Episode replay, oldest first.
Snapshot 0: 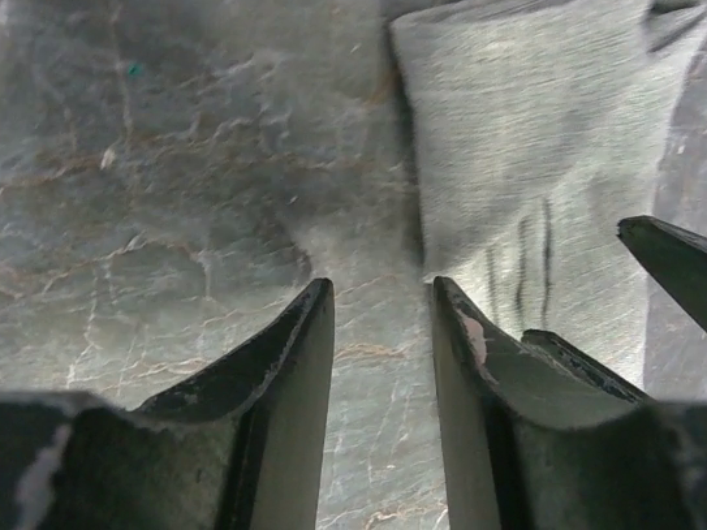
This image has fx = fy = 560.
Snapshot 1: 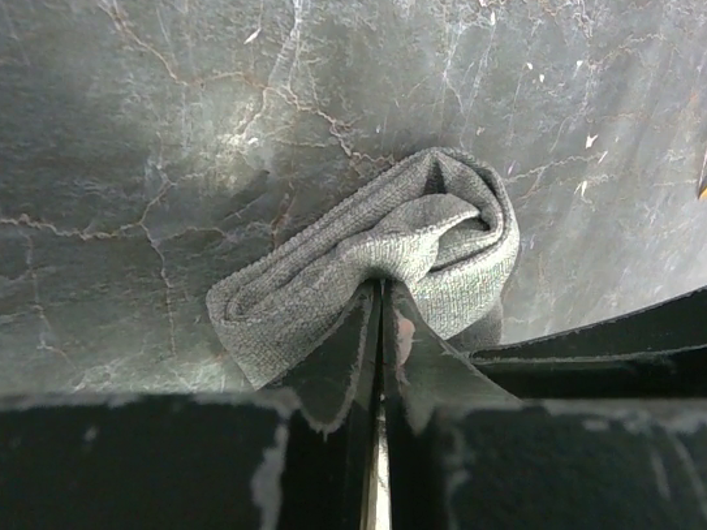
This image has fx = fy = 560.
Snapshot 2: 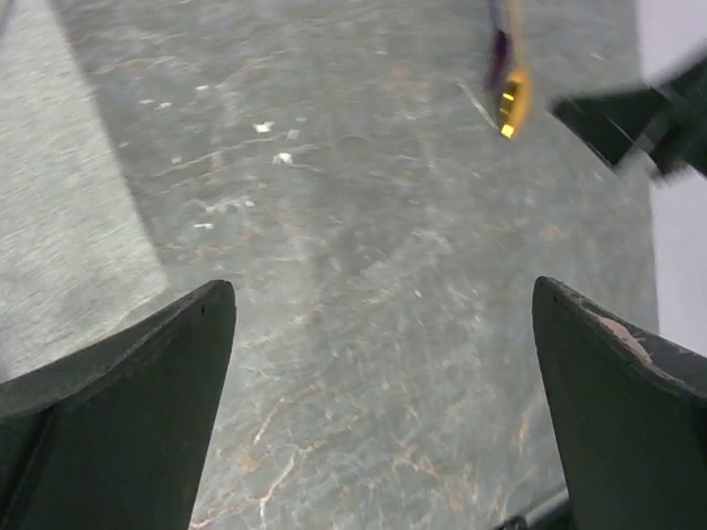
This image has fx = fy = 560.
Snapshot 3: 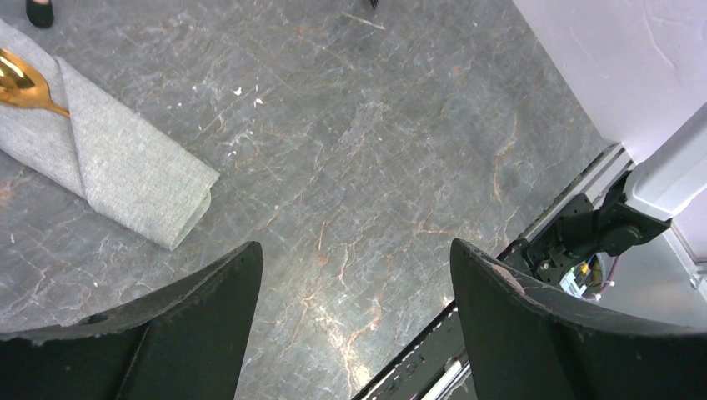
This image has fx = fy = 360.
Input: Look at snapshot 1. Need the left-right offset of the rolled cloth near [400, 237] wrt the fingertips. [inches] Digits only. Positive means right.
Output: 0.2
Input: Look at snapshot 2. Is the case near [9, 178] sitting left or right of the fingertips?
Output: left
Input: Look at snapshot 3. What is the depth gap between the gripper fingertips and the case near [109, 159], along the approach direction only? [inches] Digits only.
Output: 5.9
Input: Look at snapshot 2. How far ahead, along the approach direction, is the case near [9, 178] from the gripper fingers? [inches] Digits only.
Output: 4.3
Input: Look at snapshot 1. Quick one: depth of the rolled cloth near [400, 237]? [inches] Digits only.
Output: 5.3
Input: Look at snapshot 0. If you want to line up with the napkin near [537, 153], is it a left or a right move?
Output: right
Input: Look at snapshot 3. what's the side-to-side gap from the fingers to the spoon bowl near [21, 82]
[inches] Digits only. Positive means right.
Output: -11.1
